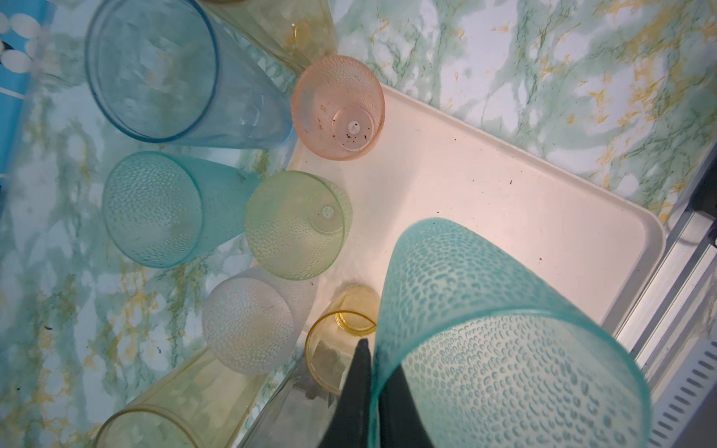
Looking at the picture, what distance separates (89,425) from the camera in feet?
1.113

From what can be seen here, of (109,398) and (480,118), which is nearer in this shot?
(480,118)

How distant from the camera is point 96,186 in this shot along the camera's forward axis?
0.306 metres

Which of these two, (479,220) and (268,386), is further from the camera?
(268,386)

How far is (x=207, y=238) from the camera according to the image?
186 mm

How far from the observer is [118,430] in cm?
17.1

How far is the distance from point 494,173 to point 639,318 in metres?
0.214

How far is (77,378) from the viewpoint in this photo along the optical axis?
334 mm

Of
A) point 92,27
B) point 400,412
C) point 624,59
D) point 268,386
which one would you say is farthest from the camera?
point 268,386

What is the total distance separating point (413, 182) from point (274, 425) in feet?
0.772

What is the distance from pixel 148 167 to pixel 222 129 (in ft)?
0.224

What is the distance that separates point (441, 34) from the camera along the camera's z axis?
259mm

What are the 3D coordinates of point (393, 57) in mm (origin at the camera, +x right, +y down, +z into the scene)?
(21, -148, 264)

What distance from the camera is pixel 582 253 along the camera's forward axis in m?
0.265

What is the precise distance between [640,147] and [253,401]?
0.437 meters

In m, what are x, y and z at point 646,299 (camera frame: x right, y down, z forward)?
(0.288, 0.092, 0.265)

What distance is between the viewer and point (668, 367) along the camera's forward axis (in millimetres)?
268
